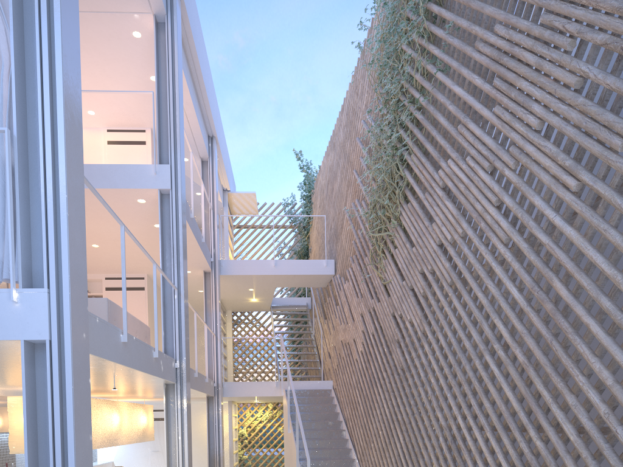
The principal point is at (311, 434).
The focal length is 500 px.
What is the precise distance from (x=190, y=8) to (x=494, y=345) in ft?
12.1

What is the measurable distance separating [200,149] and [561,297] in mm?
4611

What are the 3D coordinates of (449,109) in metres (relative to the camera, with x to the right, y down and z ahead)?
(0.70, -1.64, 2.53)

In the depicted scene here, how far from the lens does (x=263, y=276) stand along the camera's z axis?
5.53 metres

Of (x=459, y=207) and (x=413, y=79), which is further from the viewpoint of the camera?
(x=413, y=79)

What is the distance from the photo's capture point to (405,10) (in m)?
3.10

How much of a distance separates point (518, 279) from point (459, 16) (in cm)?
252

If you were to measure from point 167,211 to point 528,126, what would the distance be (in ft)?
8.09

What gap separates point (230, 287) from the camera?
236 inches

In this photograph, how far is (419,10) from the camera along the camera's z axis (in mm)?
2908

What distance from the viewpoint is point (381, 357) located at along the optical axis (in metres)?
3.97

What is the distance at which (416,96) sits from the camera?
2954 millimetres

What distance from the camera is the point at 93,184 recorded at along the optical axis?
134 inches

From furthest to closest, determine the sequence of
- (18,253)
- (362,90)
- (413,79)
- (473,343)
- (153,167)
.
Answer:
(362,90) → (153,167) → (413,79) → (473,343) → (18,253)

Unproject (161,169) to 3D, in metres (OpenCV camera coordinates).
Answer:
(-1.03, -1.82, 3.42)

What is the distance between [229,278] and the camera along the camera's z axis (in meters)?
5.60

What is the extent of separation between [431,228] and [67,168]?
1.90m

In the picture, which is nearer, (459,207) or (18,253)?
(18,253)

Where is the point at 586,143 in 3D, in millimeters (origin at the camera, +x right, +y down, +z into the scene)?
(867, -919, 1577)

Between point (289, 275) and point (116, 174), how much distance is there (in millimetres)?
2384

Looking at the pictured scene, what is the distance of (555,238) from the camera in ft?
6.03

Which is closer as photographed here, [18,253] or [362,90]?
[18,253]

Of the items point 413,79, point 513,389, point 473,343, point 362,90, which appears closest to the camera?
point 513,389
